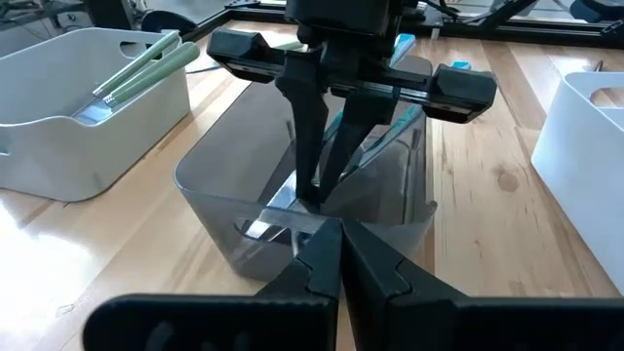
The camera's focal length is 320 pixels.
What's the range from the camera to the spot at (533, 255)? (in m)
0.224m.
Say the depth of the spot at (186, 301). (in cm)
Roughly 3.4cm from the viewpoint.
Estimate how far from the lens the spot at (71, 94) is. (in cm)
36.2cm.
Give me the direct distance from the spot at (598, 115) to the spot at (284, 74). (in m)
Around 0.209m, point to point.
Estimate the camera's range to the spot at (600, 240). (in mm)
Looks like 215mm.
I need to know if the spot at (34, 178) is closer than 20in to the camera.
Yep
